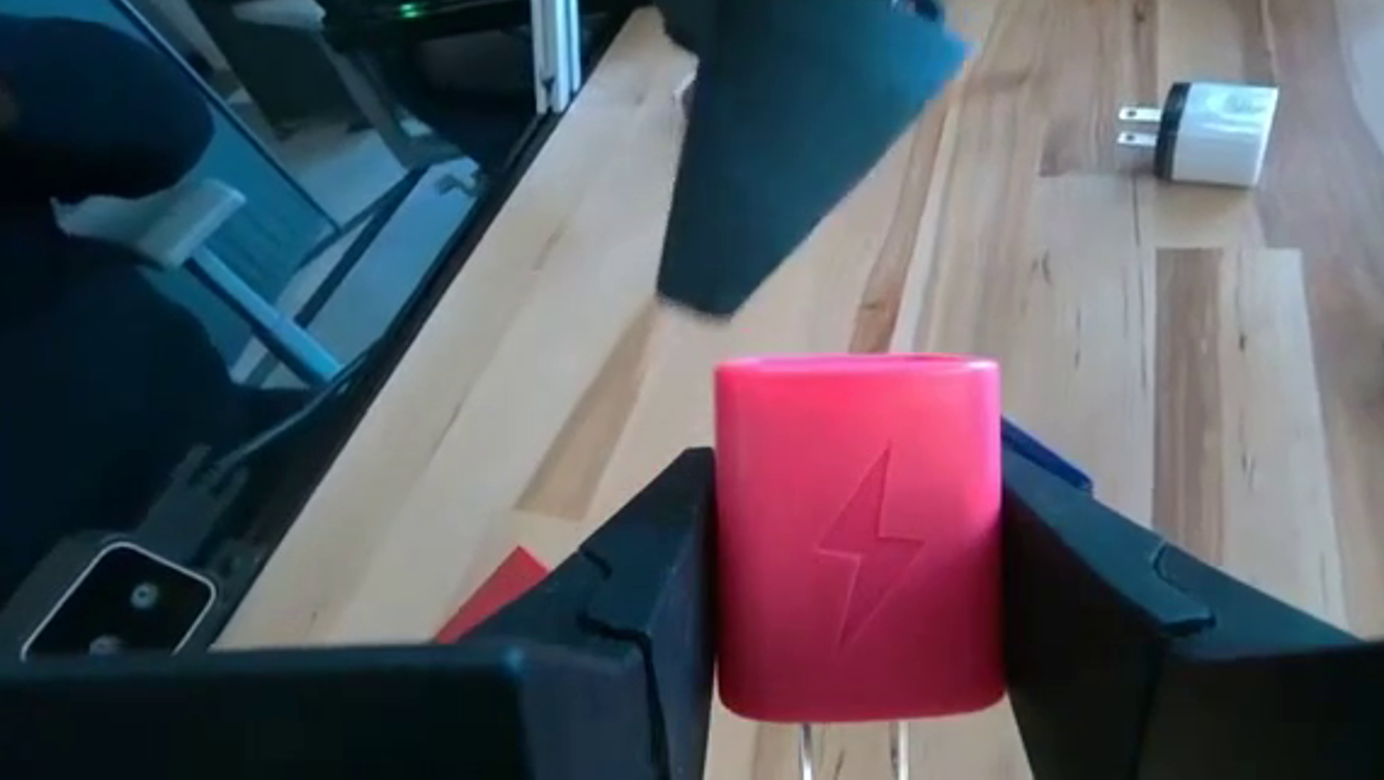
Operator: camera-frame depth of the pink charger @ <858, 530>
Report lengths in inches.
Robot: Estimated at 3.3 inches.
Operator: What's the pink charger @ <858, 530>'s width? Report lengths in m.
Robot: Around 0.031 meters across.
